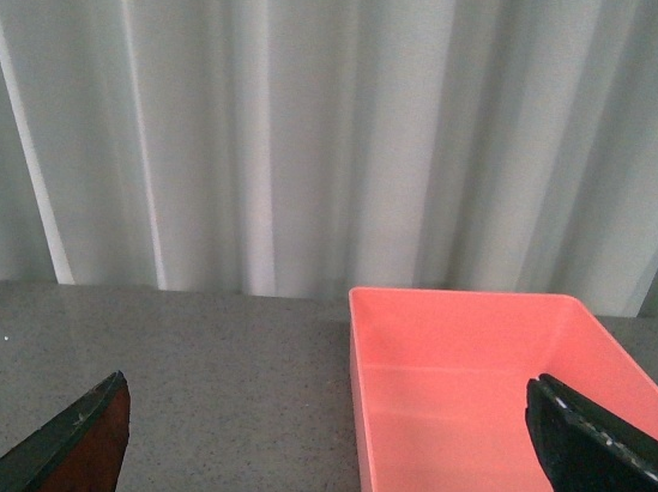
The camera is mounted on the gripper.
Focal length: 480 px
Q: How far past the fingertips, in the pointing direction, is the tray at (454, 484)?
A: Something like 0.193 m.
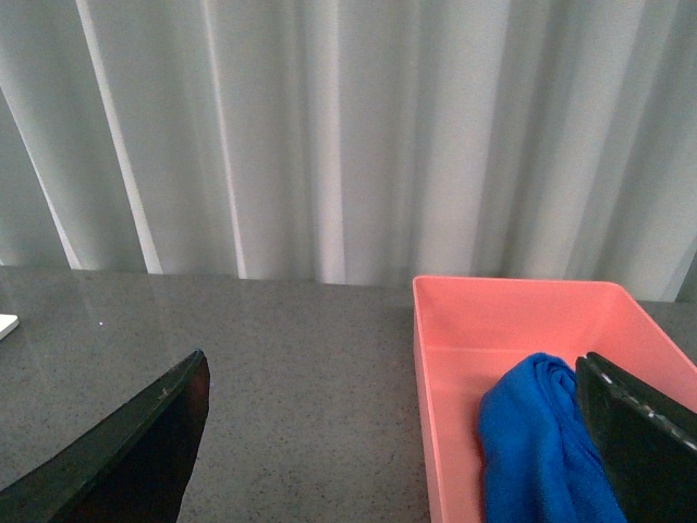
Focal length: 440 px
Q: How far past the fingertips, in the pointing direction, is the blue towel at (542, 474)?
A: Something like 0.127 m.
